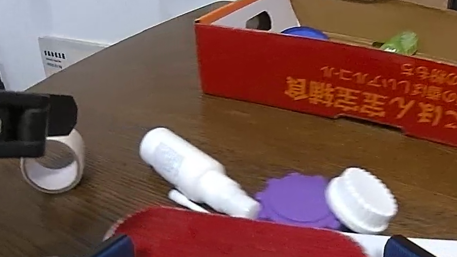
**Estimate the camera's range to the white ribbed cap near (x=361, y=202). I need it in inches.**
Around 7.8 inches

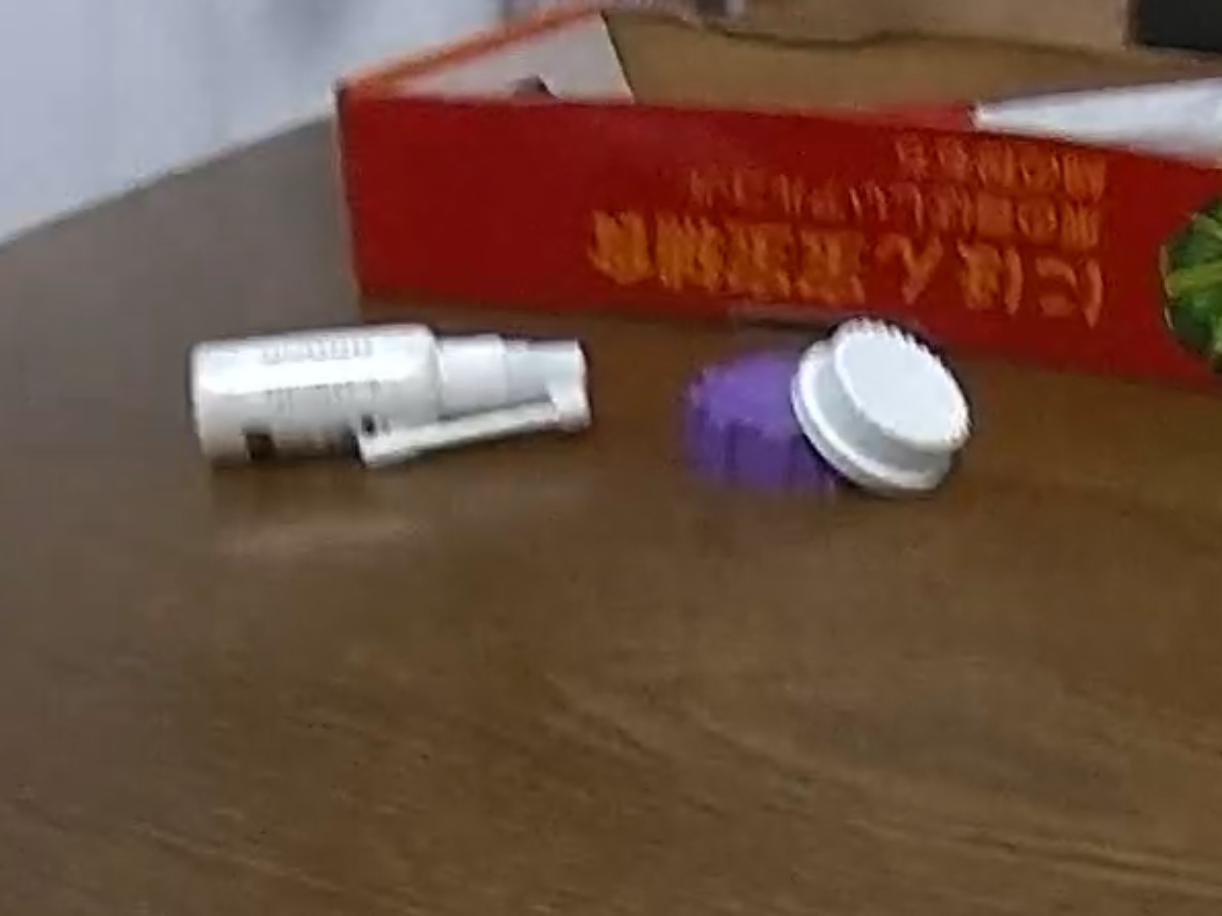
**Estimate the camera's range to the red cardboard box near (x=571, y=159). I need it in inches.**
Around 17.1 inches

